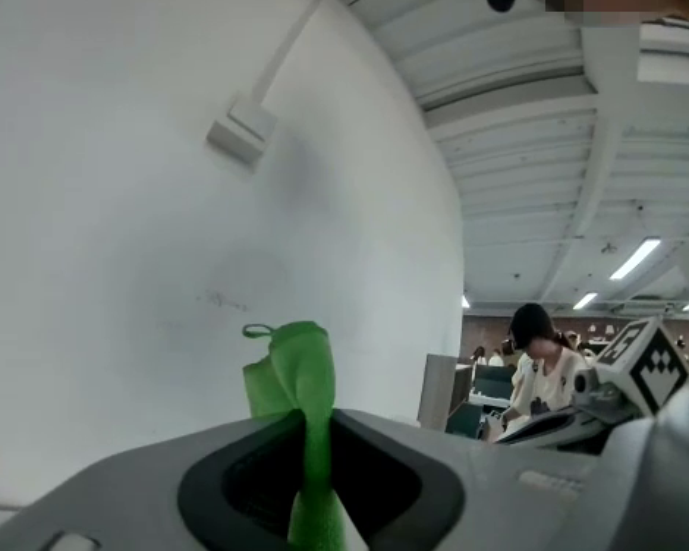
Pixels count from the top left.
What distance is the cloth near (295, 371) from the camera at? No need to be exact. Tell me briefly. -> 100 mm, roughly.
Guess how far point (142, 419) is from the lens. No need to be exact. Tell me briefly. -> Close to 166 mm.
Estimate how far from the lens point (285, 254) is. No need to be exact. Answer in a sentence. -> Point (285, 254) sits about 375 mm away.
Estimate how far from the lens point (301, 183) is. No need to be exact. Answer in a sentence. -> I'd estimate 416 mm.
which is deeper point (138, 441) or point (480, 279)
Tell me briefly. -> Farther: point (480, 279)
